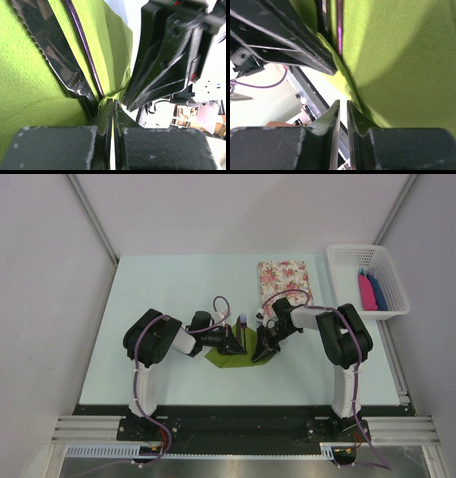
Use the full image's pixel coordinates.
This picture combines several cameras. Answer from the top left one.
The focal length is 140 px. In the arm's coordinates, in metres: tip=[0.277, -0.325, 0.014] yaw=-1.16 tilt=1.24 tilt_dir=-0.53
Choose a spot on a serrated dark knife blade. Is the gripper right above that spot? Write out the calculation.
Serrated dark knife blade: at (53, 49)
Going straight down, the gripper lands at: (107, 101)
Error right in the image ≈ -0.069 m
Error up in the image ≈ 0.057 m
Image right, in the arm's axes = (cos(yaw), sin(yaw)) = (cos(-1.16), sin(-1.16)) = (0.399, -0.917)
Image up, in the arm's axes = (-sin(yaw), cos(yaw)) = (0.917, 0.399)
Move = error right × image right + error up × image up = -0.069 × (0.399, -0.917) + 0.057 × (0.917, 0.399) = (0.025, 0.086) m
Target = tip + move = (0.277, -0.325) + (0.025, 0.086) = (0.302, -0.239) m
Distance to move = √(0.025² + 0.086²) = 0.090 m
Lined up (within 0.02 m)? 0.090 ≥ 0.02, so no
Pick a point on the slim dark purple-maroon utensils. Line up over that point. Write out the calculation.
Slim dark purple-maroon utensils: at (83, 44)
Going straight down, the gripper lands at: (107, 101)
Error right in the image ≈ -0.040 m
Error up in the image ≈ 0.060 m
Image right, in the arm's axes = (cos(yaw), sin(yaw)) = (cos(-1.16), sin(-1.16)) = (0.399, -0.917)
Image up, in the arm's axes = (-sin(yaw), cos(yaw)) = (0.917, 0.399)
Move = error right × image right + error up × image up = -0.040 × (0.399, -0.917) + 0.060 × (0.917, 0.399) = (0.039, 0.061) m
Target = tip + move = (0.277, -0.325) + (0.039, 0.061) = (0.316, -0.264) m
Distance to move = √(0.039² + 0.061²) = 0.072 m
Lined up before moving (within 0.02 m)? 0.072 ≥ 0.02, so no
